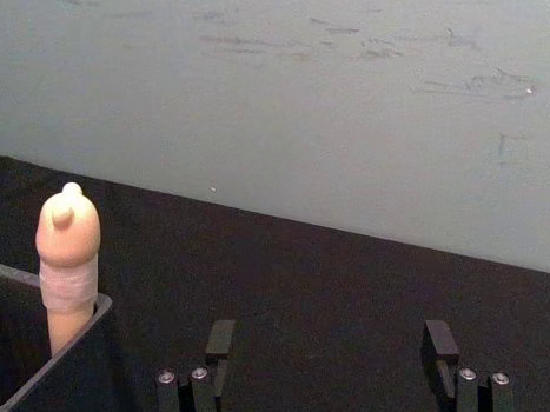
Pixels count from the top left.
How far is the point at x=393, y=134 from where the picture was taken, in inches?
approx. 15.4 inches
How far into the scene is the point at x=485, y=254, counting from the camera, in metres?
approx. 0.417 metres
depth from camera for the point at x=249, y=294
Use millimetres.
approx. 359 millimetres
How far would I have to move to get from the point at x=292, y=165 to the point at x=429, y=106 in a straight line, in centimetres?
approx. 13.6 centimetres
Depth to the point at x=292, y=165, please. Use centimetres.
approx. 43.7 centimetres
